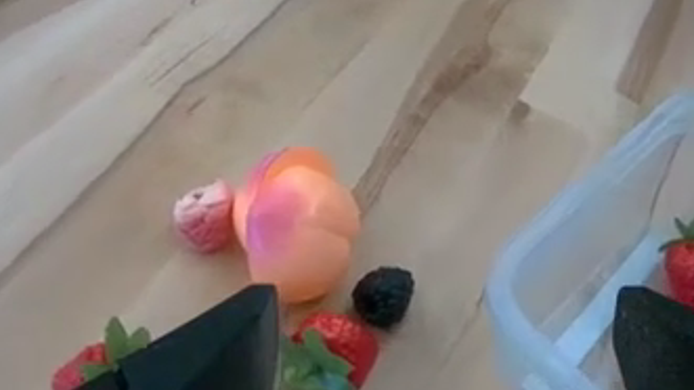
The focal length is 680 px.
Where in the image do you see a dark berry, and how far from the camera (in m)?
(382, 294), 0.283 m

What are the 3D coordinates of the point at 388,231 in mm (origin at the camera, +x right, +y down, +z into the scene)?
(20, 17, 320)

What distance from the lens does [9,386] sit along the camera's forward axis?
25.5cm

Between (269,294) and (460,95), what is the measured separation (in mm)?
298

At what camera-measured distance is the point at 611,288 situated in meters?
0.303

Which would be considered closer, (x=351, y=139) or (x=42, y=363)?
(x=42, y=363)

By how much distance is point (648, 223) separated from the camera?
32.8 cm

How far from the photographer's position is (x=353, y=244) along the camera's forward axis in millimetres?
284

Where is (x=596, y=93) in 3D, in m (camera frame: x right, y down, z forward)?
(0.151, -0.061, 0.401)

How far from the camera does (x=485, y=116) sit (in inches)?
14.76

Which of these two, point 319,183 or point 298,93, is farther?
point 298,93

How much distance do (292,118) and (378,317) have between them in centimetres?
12.2

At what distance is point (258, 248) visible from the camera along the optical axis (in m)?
0.272

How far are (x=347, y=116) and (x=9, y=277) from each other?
0.573 ft

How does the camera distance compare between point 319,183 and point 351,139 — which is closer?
point 319,183

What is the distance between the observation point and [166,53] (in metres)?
0.367

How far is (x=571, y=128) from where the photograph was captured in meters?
0.378

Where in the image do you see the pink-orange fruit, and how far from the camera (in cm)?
(294, 223), 27.0 cm

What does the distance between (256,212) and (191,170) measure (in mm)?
62
